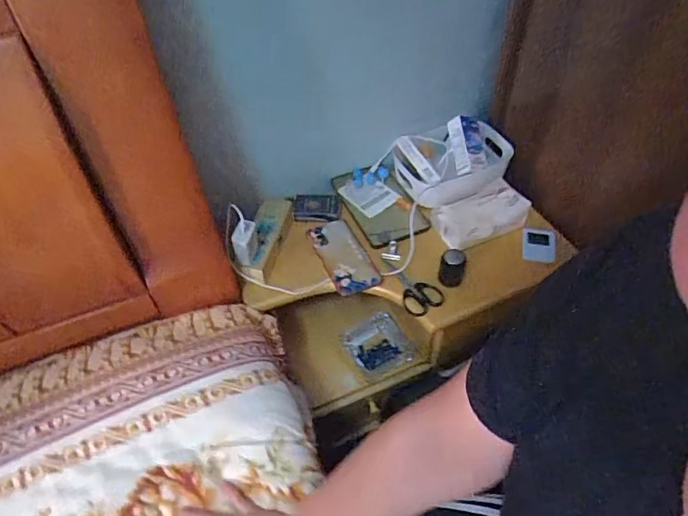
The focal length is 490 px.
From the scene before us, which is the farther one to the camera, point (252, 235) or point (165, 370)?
point (252, 235)

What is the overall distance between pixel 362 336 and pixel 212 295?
0.961ft

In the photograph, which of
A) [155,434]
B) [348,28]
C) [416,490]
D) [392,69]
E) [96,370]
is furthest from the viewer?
[392,69]

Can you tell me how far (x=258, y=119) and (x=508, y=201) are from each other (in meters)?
0.489

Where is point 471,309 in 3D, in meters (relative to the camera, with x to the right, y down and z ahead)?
(0.200, 0.080, 0.760)

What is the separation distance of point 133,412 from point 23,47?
427mm

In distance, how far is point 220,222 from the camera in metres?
0.726

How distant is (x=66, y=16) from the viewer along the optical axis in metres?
0.563

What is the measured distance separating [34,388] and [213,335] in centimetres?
24.0

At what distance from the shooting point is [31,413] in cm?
62.2

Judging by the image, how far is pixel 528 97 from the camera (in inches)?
34.36

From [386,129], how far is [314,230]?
369 millimetres

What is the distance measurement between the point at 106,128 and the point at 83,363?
322 mm

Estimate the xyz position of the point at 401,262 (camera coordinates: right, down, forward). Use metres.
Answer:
(0.098, 0.008, 0.819)

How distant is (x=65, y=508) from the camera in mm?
551

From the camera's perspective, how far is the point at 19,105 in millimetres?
509

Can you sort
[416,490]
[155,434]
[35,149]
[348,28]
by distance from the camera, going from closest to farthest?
[416,490]
[35,149]
[155,434]
[348,28]

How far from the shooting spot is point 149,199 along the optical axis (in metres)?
0.657

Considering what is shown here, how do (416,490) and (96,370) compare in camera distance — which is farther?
(96,370)

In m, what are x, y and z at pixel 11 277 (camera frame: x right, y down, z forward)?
(-0.411, 0.025, 0.601)

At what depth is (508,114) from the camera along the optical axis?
885 millimetres

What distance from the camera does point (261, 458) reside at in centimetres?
59.5

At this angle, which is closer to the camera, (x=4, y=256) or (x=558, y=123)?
(x=4, y=256)
